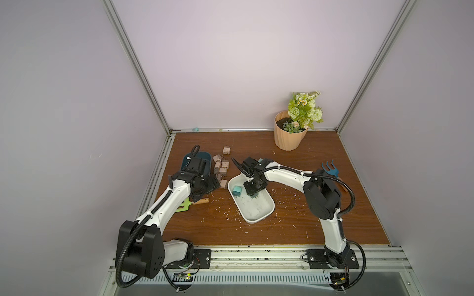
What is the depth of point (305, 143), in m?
1.130
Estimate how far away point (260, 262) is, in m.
0.751
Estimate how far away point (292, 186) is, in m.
0.598
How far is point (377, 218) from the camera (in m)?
0.889
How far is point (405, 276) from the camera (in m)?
0.711
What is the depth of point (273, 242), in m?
0.791
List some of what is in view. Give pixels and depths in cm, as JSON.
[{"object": "green artificial flower plant", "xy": [303, 113], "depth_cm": 93.4}, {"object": "brown plug far single", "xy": [226, 149], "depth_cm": 110.8}, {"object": "peach ribbed flower pot", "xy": [285, 140], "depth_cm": 103.4}]
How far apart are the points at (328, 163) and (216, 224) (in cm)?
71.9
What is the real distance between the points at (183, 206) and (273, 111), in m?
0.731
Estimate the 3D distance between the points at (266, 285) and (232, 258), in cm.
16.5
